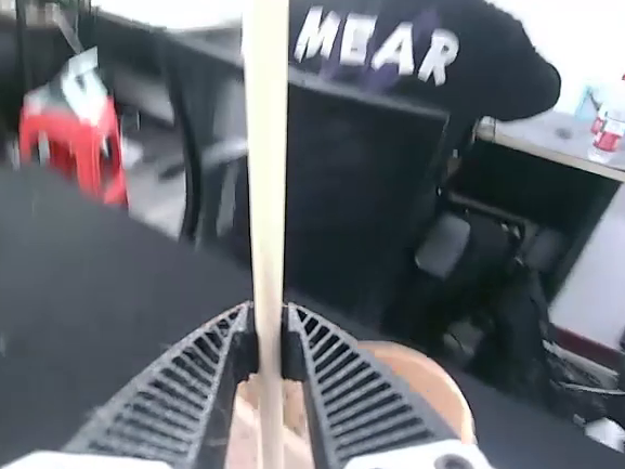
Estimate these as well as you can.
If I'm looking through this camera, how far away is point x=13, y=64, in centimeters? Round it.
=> 151
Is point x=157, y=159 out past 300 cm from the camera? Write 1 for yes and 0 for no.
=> 0
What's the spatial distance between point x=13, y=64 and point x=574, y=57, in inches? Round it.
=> 65
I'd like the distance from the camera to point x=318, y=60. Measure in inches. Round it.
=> 27
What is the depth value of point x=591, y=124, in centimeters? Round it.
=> 139
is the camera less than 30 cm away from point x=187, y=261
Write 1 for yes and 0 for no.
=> 0
